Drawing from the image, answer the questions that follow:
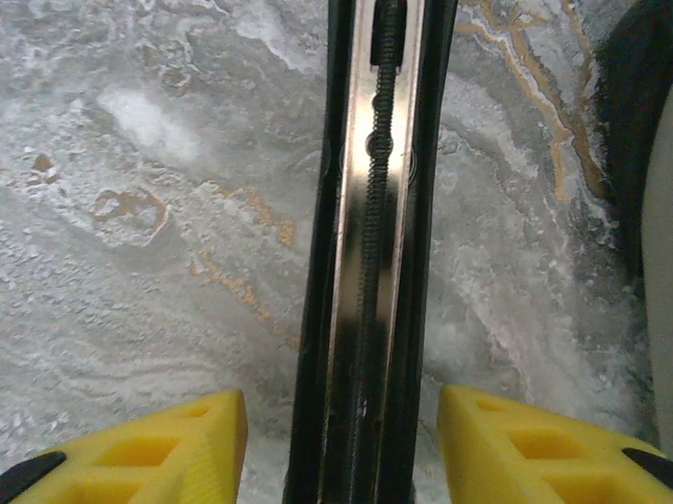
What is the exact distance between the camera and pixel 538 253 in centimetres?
10.0

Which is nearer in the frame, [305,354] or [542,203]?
[305,354]

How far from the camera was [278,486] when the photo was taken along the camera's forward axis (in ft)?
0.35

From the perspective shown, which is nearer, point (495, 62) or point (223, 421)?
point (223, 421)

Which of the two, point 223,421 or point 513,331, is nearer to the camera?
point 223,421

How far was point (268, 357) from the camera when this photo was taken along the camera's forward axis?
4.21 inches

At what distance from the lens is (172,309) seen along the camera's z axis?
0.11 metres

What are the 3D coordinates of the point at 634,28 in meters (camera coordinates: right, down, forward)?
(0.067, -0.050, 0.092)

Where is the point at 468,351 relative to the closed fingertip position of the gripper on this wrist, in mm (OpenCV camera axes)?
(31, -11, 8)

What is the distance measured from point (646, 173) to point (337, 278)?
7.2 centimetres

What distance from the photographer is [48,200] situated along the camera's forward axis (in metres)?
0.12

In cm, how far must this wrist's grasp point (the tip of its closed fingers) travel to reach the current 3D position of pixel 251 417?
2.8

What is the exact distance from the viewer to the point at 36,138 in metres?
0.12

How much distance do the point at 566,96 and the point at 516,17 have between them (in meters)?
0.02

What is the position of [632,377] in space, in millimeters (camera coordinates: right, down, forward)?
(70, 30, 97)

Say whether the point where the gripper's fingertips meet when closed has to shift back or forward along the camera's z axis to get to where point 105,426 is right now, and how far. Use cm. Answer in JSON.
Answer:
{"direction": "forward", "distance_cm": 1.8}

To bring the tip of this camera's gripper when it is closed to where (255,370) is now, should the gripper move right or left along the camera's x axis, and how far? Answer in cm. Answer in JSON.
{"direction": "left", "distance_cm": 2.3}

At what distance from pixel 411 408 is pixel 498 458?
1.9 cm

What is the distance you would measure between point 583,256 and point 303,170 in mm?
73

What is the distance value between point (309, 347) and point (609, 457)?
2.01 inches

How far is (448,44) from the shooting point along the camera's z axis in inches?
3.14

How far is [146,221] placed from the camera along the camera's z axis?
0.11 m

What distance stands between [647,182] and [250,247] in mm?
93

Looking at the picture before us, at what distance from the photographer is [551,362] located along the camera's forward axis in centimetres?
9.9

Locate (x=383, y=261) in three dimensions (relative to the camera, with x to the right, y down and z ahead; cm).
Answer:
(0.9, 0.2, 7.8)
